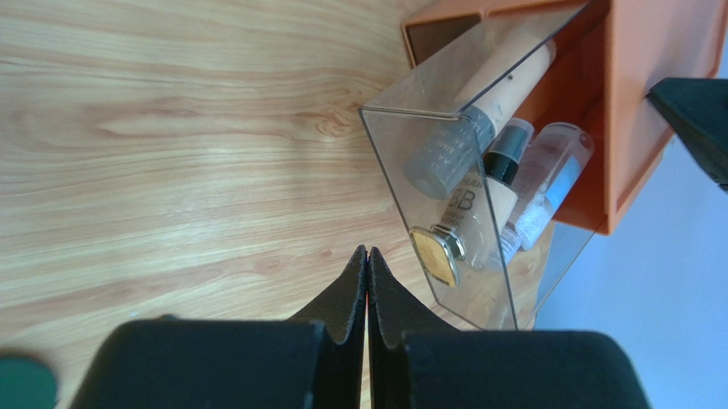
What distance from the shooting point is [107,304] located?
201 mm

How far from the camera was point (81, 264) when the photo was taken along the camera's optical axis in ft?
0.62

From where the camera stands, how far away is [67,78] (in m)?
0.17

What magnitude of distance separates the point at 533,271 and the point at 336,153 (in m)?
0.41

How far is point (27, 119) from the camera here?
0.533ft

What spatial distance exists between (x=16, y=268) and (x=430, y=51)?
0.904ft

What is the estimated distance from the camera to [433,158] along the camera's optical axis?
17.1 centimetres

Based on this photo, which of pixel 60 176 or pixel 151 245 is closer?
pixel 60 176

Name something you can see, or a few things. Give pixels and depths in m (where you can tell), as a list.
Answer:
- clear tube (551,174)
- orange box (636,99): 0.233 m
- clear drawer (444,205)
- dark-capped tube (503,166): 0.208 m
- beige tube (504,89)

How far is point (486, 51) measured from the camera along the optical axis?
18.9 centimetres

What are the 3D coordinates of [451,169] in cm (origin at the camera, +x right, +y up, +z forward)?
(3.7, 1.8, 16.7)

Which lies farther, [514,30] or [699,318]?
[699,318]

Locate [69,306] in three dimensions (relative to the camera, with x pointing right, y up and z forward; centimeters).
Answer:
(-15.6, -5.1, 19.0)

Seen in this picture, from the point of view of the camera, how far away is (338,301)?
91 mm

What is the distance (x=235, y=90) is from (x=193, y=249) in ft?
0.32

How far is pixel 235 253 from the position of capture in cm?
24.2

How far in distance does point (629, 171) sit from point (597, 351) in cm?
28.6

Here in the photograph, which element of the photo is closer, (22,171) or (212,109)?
(22,171)
